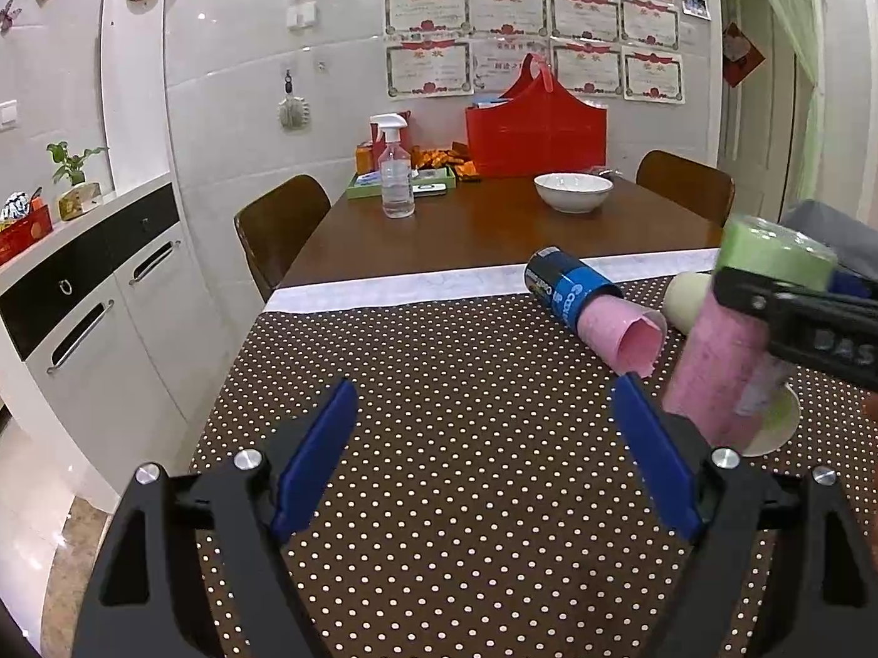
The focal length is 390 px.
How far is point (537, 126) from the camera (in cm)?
102.9
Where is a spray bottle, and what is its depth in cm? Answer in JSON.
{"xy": [395, 162], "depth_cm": 75.1}
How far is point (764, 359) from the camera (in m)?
0.144
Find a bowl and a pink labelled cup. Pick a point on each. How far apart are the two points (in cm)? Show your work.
Bowl: at (573, 193), depth ~ 72.8 cm
Pink labelled cup: at (638, 340), depth ~ 35.0 cm
Gap in the image plane ~ 22.8 cm
Depth gap = 72.8 - 35.0 = 37.8 cm
Total distance = sqrt(gap in the image plane**2 + depth gap**2) = sqrt(22.8**2 + 37.8**2) = 44.1 cm
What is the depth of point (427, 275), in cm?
53.6
